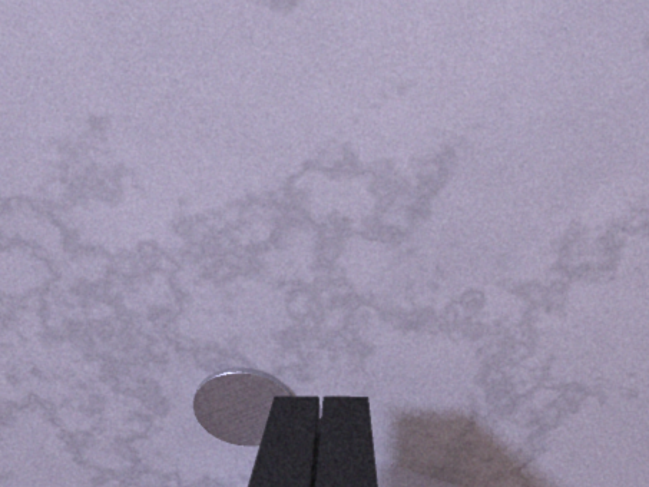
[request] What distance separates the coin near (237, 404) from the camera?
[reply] 16.4 cm.
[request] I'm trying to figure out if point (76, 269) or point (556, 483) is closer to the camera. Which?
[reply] The nearer one is point (76, 269).
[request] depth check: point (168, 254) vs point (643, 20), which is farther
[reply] I think point (168, 254).
